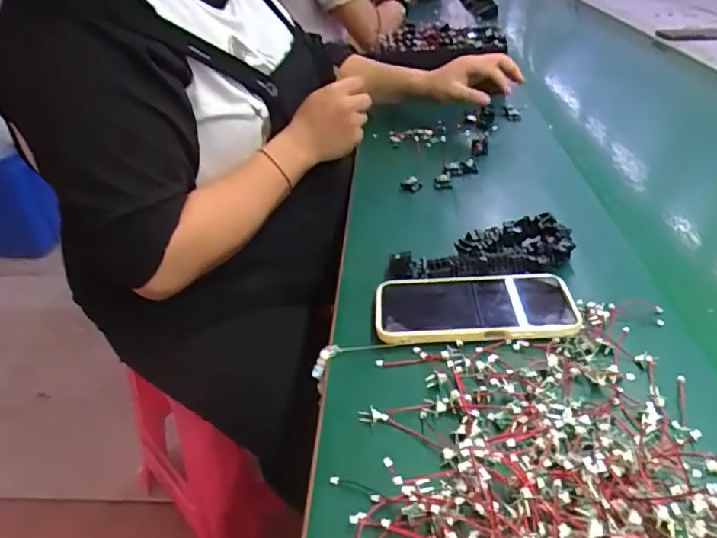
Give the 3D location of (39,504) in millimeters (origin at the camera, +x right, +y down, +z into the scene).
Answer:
(-701, 518, 1228)

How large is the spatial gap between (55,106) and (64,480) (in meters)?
0.997

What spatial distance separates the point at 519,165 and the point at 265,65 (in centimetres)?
48.3

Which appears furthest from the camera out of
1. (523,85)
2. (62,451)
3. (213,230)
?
(62,451)

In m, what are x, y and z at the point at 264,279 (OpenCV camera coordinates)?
(-0.117, 0.013, 0.699)

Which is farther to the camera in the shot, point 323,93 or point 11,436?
point 11,436

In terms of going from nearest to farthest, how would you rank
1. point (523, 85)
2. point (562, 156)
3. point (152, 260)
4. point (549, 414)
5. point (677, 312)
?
point (549, 414), point (152, 260), point (523, 85), point (562, 156), point (677, 312)

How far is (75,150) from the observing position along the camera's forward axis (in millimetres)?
589

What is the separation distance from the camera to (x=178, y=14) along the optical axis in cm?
61.3

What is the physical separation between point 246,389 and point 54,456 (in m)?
0.856

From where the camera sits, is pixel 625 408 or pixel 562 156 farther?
pixel 562 156

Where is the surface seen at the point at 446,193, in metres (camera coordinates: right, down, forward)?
(0.113, -0.098, 0.722)

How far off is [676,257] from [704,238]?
0.065 m

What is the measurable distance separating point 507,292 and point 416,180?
25.5 cm

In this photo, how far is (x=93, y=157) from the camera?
588mm

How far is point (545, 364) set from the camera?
426 millimetres

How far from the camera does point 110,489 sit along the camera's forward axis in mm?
1214

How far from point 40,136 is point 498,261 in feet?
1.624

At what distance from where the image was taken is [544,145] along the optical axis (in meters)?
0.978

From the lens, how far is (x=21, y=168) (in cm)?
62.4

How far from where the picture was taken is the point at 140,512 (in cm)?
116.6

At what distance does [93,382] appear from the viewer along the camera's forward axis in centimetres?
170.7

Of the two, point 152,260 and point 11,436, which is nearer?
point 152,260
